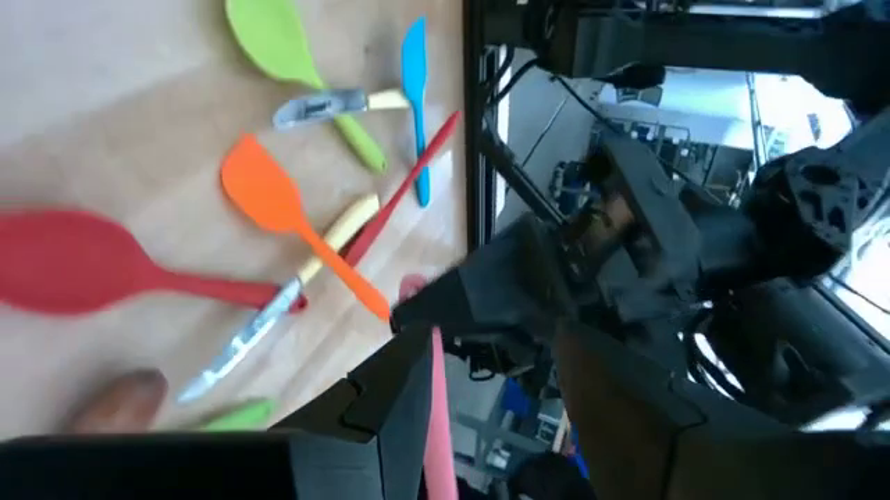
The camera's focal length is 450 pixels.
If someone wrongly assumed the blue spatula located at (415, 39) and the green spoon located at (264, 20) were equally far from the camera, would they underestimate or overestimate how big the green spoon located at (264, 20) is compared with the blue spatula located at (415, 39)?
Overestimate
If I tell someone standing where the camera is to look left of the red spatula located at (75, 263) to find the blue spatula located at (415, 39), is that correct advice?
No
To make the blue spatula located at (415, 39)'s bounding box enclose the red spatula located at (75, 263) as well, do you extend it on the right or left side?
Left
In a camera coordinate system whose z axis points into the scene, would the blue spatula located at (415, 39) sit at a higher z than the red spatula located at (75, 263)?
Yes
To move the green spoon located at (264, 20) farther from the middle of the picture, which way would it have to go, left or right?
Left
